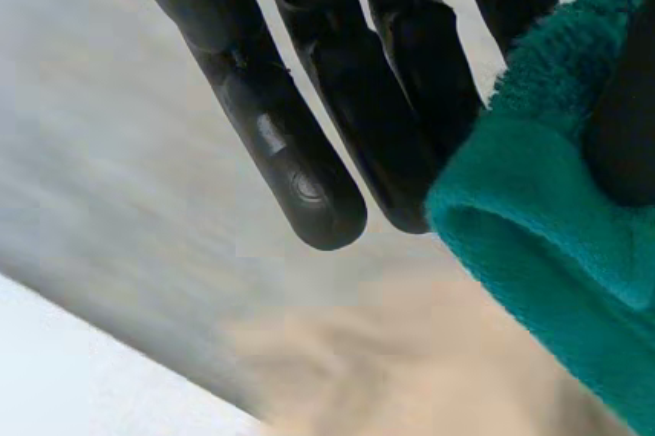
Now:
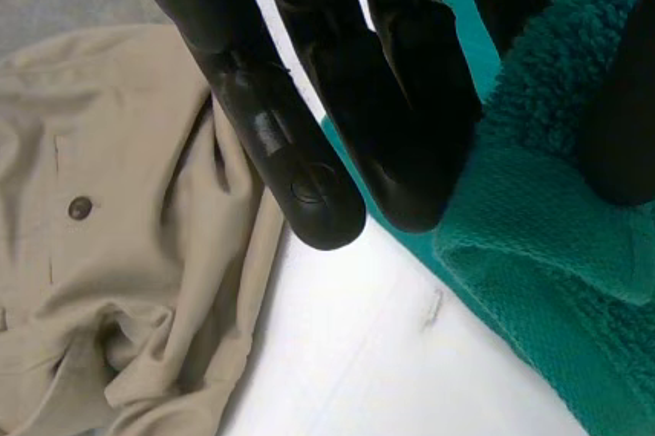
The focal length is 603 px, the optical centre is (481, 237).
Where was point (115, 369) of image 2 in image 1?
out of view
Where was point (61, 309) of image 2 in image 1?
out of view
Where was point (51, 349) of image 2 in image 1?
out of view
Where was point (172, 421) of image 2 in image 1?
out of view
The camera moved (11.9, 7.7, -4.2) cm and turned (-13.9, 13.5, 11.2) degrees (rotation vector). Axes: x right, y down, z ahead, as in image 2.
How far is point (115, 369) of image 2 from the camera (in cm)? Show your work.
Same point in image 1: out of view, so can't triangulate
Estimated depth ≈ 34.1 cm
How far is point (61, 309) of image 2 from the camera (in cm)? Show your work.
Same point in image 1: out of view, so can't triangulate
Estimated depth ≈ 29.8 cm
